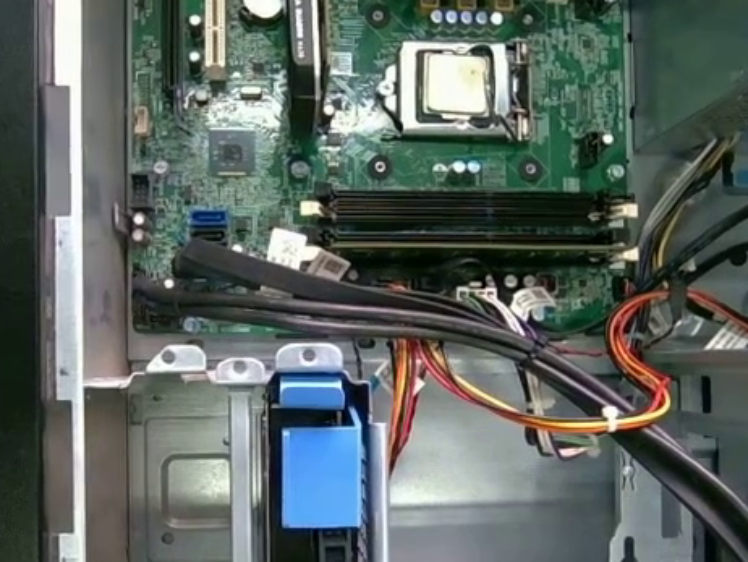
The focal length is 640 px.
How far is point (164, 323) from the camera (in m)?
0.30
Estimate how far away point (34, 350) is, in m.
0.15
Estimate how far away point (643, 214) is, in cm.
32.6
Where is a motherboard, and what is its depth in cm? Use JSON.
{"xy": [412, 127], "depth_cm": 30.6}
